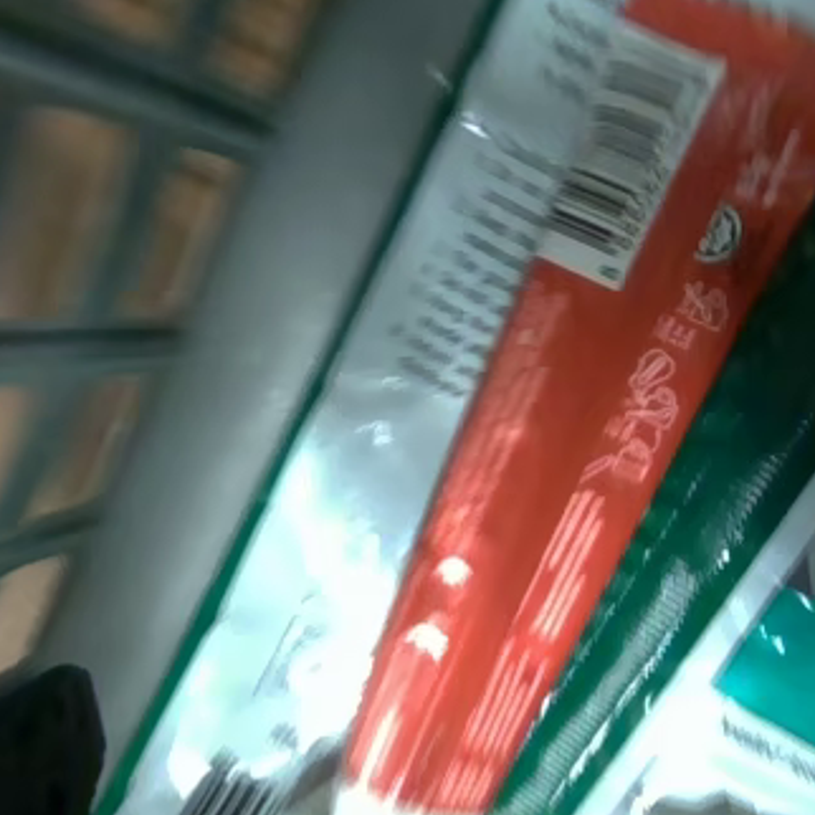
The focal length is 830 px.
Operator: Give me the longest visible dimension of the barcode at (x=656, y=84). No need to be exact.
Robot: around 3 cm
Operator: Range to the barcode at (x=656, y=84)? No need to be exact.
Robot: It's 12 cm away.
